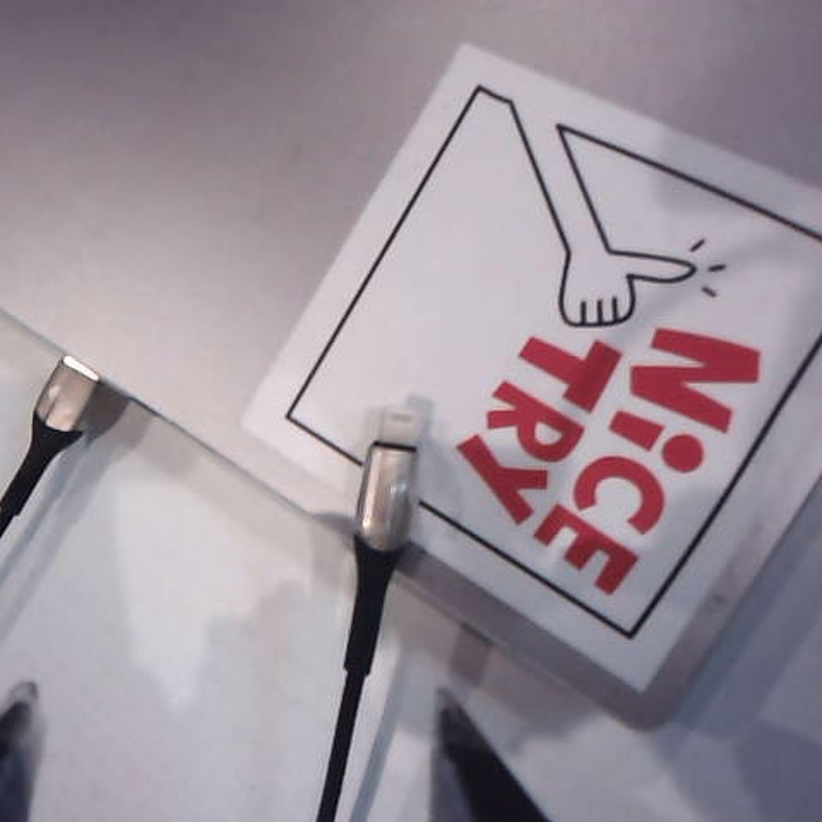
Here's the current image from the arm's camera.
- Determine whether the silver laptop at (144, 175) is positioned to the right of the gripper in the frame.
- No
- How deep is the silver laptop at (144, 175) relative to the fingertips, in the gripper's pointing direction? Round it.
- 5 in
